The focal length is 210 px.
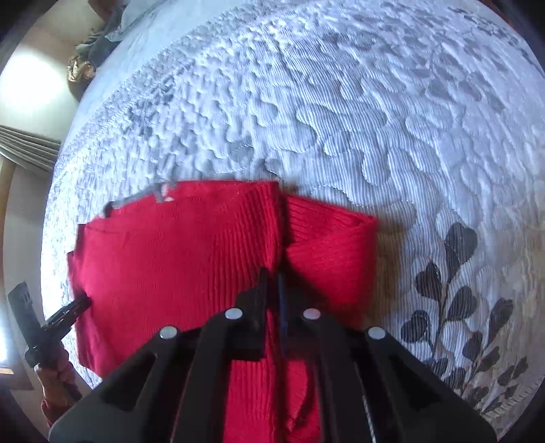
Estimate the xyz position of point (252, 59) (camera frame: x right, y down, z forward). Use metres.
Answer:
(-0.023, -0.180, 0.177)

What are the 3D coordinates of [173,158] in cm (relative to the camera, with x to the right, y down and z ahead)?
(-10.7, -7.0, 19.9)

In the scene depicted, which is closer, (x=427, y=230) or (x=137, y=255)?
(x=427, y=230)

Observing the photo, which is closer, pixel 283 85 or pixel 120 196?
pixel 283 85

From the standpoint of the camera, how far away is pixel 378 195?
106 mm

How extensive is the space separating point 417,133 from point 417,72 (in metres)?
0.065

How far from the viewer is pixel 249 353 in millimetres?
65

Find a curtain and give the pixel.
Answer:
[27,147]

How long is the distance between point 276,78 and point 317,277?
16.5cm

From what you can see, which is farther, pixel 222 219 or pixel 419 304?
pixel 222 219

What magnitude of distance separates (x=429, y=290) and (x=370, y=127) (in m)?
0.104

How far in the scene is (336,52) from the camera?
13.2 cm

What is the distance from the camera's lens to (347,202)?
4.44 inches

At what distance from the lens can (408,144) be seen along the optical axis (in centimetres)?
10.2

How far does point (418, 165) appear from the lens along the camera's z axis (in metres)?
0.098

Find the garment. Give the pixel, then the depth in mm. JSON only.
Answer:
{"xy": [164, 259], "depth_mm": 154}

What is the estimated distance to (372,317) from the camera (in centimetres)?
9.6

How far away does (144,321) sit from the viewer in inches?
5.86
